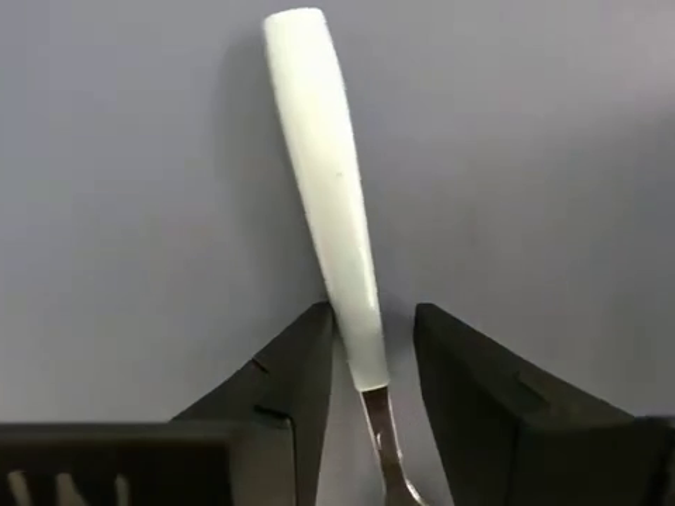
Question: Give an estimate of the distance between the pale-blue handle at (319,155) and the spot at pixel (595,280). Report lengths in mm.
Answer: Around 73 mm

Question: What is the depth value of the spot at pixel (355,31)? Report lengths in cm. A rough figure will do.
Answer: Around 10 cm

